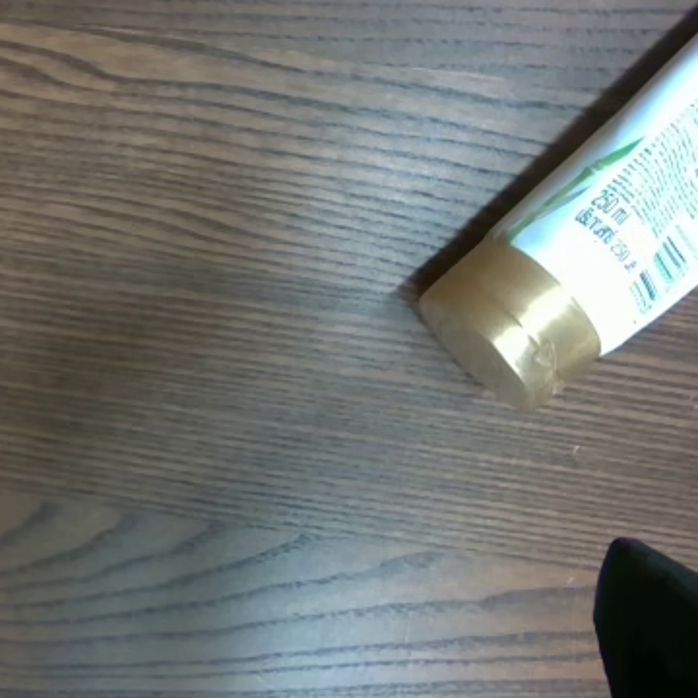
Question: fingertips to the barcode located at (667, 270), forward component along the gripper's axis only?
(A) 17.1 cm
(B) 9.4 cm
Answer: (B)

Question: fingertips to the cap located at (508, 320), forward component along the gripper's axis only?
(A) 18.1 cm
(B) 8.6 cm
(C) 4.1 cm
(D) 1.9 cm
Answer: (B)

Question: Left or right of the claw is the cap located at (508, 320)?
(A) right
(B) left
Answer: (A)

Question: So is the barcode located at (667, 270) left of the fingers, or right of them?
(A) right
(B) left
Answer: (A)

